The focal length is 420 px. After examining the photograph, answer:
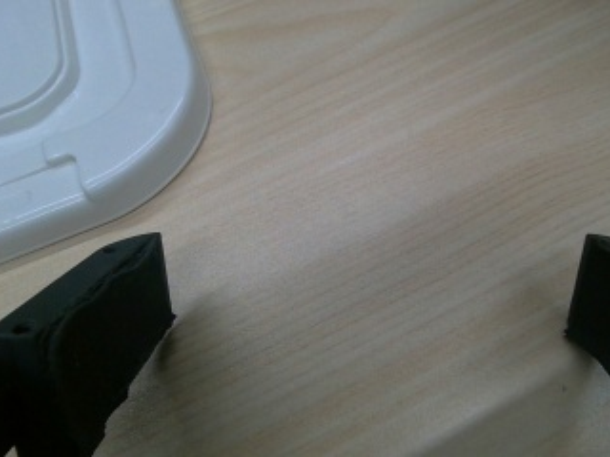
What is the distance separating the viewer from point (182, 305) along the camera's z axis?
0.106m

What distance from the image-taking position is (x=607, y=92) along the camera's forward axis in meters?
0.125

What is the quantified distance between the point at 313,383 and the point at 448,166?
2.77 inches

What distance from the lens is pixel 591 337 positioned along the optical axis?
76 millimetres

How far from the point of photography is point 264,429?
0.092m

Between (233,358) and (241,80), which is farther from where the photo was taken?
(241,80)

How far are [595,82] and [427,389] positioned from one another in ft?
0.367

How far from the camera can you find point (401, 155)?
0.120 metres

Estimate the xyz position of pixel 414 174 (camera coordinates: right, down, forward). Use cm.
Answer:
(3.2, -1.6, 11.7)

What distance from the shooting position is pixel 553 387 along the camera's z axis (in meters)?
0.090

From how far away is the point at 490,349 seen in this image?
9.5 cm

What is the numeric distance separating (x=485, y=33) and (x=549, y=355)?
10.8cm

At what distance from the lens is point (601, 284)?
0.072 meters

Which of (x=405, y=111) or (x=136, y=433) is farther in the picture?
(x=405, y=111)

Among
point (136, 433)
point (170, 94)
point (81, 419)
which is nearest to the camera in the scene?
point (81, 419)

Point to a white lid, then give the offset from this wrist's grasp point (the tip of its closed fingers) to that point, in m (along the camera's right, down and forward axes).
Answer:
(42, 122), offset (-0.094, -0.039, 0.014)

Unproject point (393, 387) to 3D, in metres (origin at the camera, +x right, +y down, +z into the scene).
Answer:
(0.020, 0.037, 0.094)

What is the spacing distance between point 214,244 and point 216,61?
0.221ft
